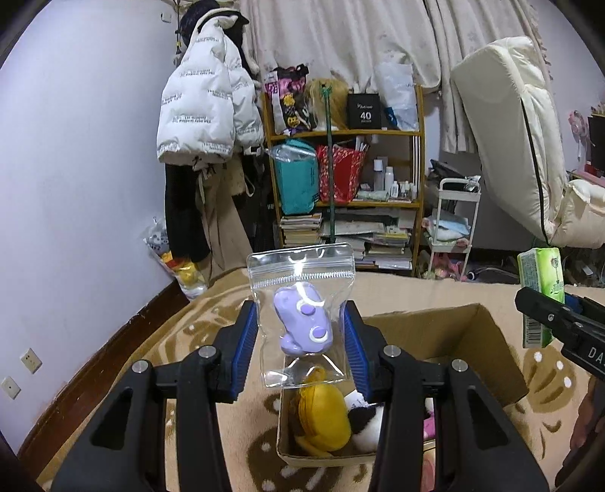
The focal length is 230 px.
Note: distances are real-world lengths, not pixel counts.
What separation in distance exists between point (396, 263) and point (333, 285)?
1079 mm

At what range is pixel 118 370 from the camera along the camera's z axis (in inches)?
29.71

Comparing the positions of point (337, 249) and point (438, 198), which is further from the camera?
point (438, 198)

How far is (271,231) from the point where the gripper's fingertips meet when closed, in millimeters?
1071

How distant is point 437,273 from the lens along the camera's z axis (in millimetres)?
991

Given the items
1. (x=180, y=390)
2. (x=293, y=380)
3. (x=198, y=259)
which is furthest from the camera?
(x=198, y=259)

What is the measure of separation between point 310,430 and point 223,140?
81.3 centimetres

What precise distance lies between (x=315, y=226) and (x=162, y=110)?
0.82m

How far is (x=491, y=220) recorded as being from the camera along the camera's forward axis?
41.94 inches

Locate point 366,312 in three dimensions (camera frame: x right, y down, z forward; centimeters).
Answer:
(12.3, 11.9, 40.5)

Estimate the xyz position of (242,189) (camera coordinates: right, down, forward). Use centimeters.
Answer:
(-27.0, -27.5, 106.8)

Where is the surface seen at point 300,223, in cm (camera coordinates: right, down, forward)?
(0.6, -11.0, 108.1)

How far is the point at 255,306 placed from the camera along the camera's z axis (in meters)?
0.11

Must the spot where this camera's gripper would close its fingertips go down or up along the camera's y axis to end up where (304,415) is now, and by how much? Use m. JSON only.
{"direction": "down", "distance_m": 0.122}

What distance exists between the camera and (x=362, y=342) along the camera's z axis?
0.262 feet

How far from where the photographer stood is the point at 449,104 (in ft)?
2.63

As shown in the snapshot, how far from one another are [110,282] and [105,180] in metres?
0.46

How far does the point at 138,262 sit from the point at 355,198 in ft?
3.57

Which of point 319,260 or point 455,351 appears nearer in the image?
point 319,260

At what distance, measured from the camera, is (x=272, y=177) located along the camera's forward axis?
3.330 feet

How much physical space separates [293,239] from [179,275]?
60.5 centimetres

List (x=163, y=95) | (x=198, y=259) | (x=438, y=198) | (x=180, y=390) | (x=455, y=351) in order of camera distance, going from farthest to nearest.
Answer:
(x=198, y=259)
(x=438, y=198)
(x=163, y=95)
(x=455, y=351)
(x=180, y=390)

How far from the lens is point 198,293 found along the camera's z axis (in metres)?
1.10

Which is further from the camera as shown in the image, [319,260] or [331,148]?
[331,148]

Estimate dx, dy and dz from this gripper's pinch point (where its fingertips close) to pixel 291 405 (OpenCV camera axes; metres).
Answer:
(-0.008, 0.117, 0.057)

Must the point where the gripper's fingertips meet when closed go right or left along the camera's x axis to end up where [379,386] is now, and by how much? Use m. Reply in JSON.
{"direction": "right", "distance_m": 0.025}

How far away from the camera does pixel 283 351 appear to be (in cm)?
10.7
